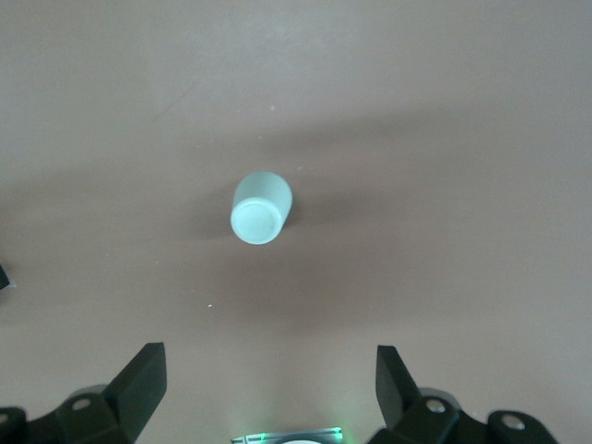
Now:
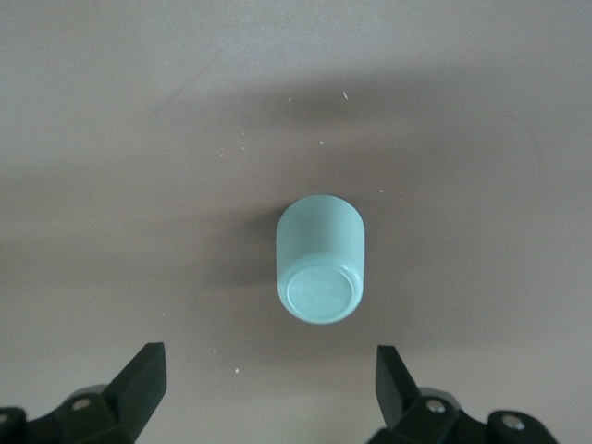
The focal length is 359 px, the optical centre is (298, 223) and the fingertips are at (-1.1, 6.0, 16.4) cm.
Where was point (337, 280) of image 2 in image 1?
[266, 214]
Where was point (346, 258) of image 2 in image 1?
[273, 202]
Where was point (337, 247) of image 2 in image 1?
[268, 195]
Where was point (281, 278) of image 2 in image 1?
[232, 213]
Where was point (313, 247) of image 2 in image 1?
[252, 194]
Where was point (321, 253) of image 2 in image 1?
[257, 198]
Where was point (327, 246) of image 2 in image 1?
[262, 194]
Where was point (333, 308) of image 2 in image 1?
[263, 232]
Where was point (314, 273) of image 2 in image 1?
[251, 208]
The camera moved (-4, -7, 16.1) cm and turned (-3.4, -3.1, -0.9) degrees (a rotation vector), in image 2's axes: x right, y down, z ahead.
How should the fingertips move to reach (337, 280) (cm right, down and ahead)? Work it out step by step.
Same point in image 1: (266, 214)
Lens distortion: small
With the camera's turn undone = (266, 214) rotated by (3.4, 3.1, 0.9) degrees = (286, 192)
Parallax in y = 192 - 280 = -88 px
Pixels from centre = 192 - 223 = -31 px
Depth = (focal length × move down - pixels from centre × move ahead) / parallax = (359 × (-7) - (-31) × 16.1) / (-88) = (-2513 - (-499.1)) / (-88) = -2013.9 / (-88) = 22.9 cm
Right of the camera = (x - centre x) × depth / focal length = (337 - 298) × 22.9 / 359 = 2.5 cm
Down from the camera = (y - centre y) × depth / focal length = (280 - 223) × 22.9 / 359 = 3.6 cm
From the fingertips = (right, down, depth) - fingertips = (2.5, 3.6, 22.9) - (-1.1, 6.0, 16.4) = (3.6, -2.4, 6.5) cm
Between the fingers? no
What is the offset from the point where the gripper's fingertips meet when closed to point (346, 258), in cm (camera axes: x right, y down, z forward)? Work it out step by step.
Same point in image 1: (273, 202)
Lens distortion: small
With the camera's turn undone = (273, 202) rotated by (3.4, 3.1, 0.9) degrees = (293, 180)
Parallax in y = 180 - 258 = -78 px
Pixels from centre = 180 - 223 = -43 px
Depth = (focal length × move down - pixels from centre × move ahead) / parallax = (359 × (-7) - (-43) × 16.1) / (-78) = (-2513 - (-692.3)) / (-78) = -1820.7 / (-78) = 23.3 cm
Right of the camera = (x - centre x) × depth / focal length = (346 - 298) × 23.3 / 359 = 3.1 cm
Down from the camera = (y - centre y) × depth / focal length = (258 - 223) × 23.3 / 359 = 2.3 cm
From the fingertips = (right, down, depth) - fingertips = (3.1, 2.3, 23.3) - (-1.1, 6.0, 16.4) = (4.2, -3.7, 6.9) cm
Between the fingers? no
